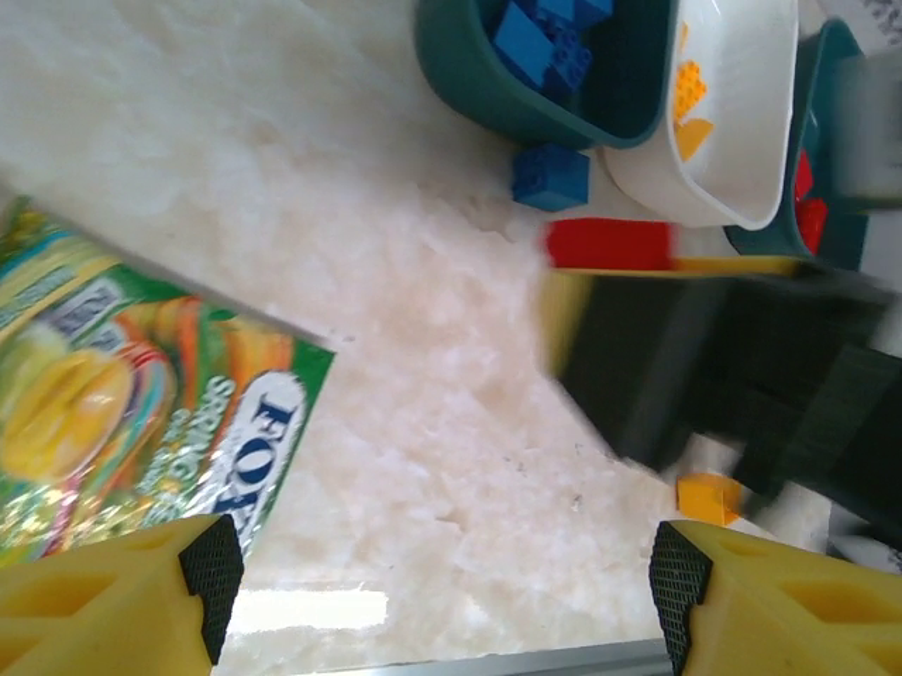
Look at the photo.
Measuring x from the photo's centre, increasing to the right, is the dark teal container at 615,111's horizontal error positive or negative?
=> positive
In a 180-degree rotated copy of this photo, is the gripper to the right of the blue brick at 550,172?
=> yes
